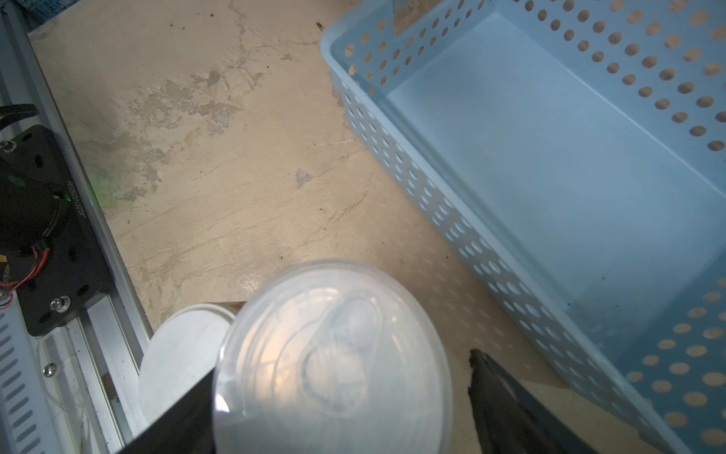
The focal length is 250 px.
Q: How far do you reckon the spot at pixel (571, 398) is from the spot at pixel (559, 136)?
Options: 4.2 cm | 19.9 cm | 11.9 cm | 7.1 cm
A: 19.9 cm
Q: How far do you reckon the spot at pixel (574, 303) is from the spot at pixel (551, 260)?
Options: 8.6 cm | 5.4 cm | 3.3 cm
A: 3.3 cm
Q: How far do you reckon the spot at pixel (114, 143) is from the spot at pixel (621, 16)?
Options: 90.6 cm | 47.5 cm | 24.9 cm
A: 47.5 cm
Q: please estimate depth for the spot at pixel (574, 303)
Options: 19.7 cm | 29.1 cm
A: 19.7 cm
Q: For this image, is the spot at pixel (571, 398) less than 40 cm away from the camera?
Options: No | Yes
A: Yes
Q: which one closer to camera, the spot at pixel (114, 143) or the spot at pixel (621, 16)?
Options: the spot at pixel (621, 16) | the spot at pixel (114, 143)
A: the spot at pixel (621, 16)
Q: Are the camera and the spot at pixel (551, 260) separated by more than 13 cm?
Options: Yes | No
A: Yes
